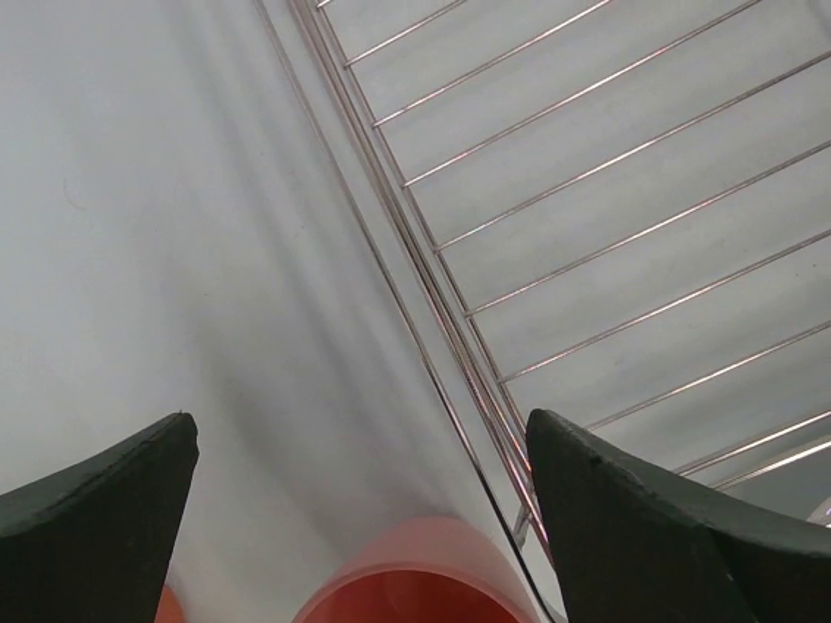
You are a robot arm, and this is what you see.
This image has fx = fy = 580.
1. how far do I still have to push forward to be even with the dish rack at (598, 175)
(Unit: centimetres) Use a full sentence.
The dish rack at (598, 175) lies ahead of the gripper tips, along the gripper axis, by 13.0 centimetres.
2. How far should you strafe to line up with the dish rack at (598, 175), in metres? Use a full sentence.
The horizontal offset in the image from the tool tip to the dish rack at (598, 175) is 0.100 metres right.
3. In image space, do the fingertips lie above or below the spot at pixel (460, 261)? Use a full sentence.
In the picture, the fingertips are below the spot at pixel (460, 261).
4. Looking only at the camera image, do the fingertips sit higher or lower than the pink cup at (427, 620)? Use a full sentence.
In the camera image, the fingertips appear higher than the pink cup at (427, 620).
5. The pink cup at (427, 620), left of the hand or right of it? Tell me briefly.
The pink cup at (427, 620) lies to the gripper's right.
